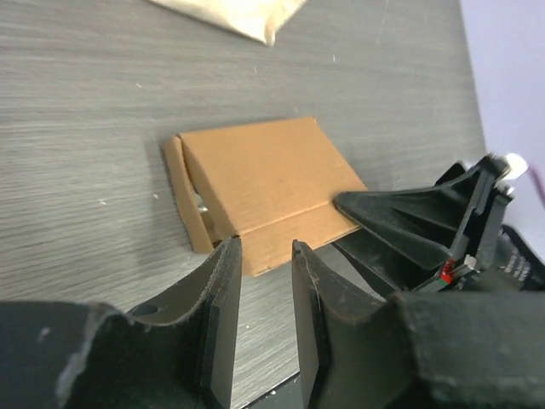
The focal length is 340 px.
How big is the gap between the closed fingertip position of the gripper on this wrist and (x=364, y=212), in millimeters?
103

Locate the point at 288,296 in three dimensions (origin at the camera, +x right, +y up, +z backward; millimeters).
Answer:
(13, -80, -294)

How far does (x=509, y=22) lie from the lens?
1.844 feet

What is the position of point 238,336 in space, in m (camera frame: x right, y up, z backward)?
(-0.028, -0.102, -0.260)

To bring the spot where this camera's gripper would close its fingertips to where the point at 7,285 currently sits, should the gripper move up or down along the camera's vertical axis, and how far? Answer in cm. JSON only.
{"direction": "down", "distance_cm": 2.4}

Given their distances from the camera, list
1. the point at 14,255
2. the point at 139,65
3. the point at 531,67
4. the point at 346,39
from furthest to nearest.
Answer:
the point at 531,67
the point at 346,39
the point at 139,65
the point at 14,255

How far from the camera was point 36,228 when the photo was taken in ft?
0.620

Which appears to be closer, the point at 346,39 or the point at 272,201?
the point at 272,201

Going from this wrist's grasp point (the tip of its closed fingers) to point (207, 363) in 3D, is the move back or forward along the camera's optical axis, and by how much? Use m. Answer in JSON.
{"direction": "back", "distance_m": 0.080}

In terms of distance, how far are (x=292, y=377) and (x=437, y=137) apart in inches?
15.22

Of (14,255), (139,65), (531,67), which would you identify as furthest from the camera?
(531,67)

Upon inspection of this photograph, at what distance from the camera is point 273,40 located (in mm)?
298

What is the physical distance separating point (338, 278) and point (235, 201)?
11.5 cm

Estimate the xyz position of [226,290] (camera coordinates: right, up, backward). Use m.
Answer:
(-0.013, -0.024, -0.096)

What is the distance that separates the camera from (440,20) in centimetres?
53.2

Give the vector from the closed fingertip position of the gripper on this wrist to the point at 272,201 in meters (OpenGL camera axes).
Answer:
(0.003, 0.021, -0.063)

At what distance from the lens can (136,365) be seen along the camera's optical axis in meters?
0.042

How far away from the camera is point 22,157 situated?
0.188 metres

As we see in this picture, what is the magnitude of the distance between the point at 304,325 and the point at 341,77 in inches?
12.96

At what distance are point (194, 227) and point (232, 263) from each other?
0.124 metres

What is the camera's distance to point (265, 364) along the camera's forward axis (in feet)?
0.895

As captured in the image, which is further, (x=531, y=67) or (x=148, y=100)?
(x=531, y=67)

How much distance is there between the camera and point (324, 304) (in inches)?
2.98

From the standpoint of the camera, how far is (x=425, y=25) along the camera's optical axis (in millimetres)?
498

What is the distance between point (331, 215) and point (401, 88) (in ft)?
0.964

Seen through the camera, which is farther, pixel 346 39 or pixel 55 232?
pixel 346 39

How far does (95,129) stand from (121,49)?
0.060 meters
